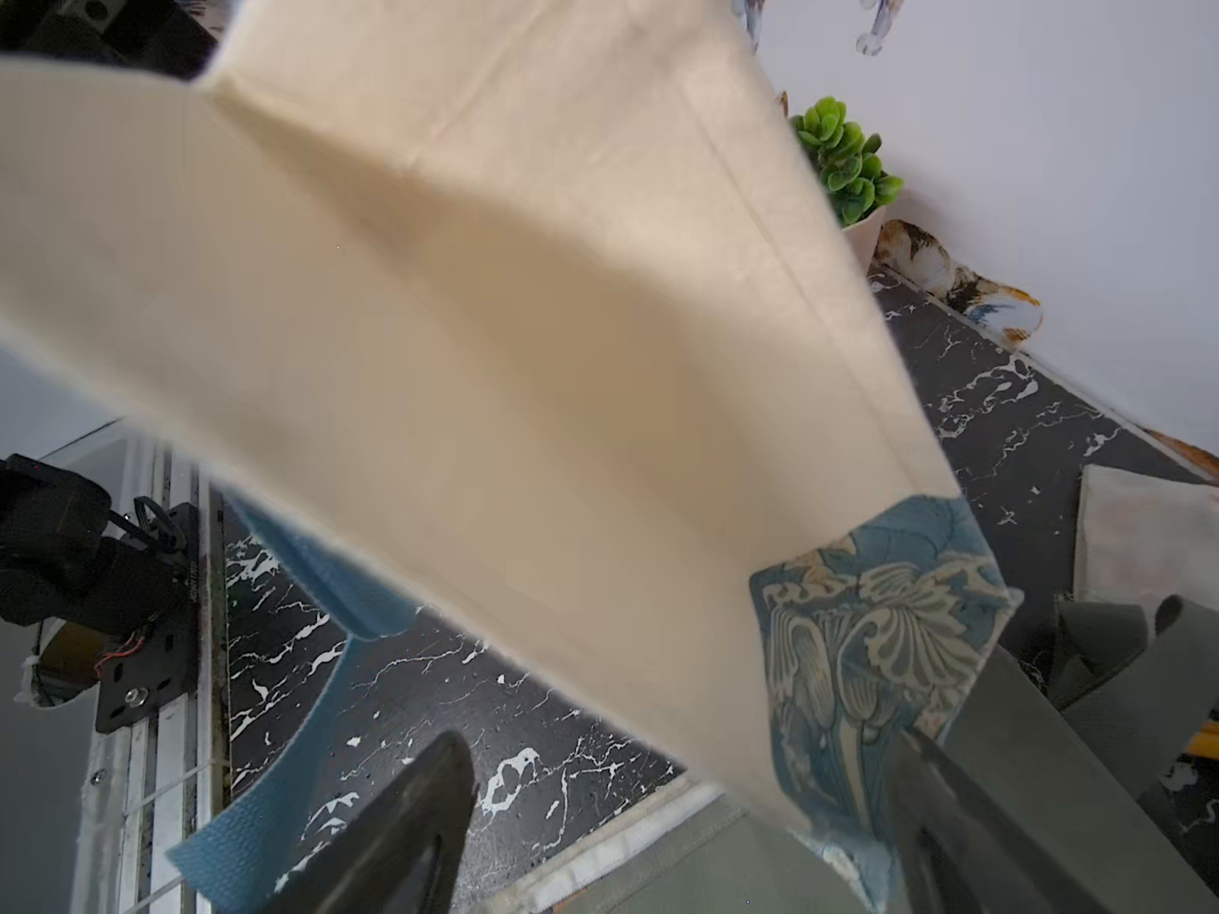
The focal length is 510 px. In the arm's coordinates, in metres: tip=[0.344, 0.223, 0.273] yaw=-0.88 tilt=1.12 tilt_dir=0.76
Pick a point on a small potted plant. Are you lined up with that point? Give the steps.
Small potted plant: pixel (846, 160)
Going straight down, the gripper lands at: (737, 837)
Offset right in the image ≈ 0.108 m
Offset up in the image ≈ 0.385 m
Image right, in the arm's axes = (cos(yaw), sin(yaw)) = (cos(-0.88), sin(-0.88)) = (0.637, -0.771)
Image up, in the arm's axes = (-sin(yaw), cos(yaw)) = (0.771, 0.637)
Move = offset right · image right + offset up · image up = 0.108 · (0.637, -0.771) + 0.385 · (0.771, 0.637) = (0.366, 0.162) m
New position = tip + move = (0.344, 0.223) + (0.366, 0.162) = (0.710, 0.385) m
Distance to move = √(0.366² + 0.162²) = 0.400 m
Lined up (within 0.02 m)? 0.400 ≥ 0.02, so no
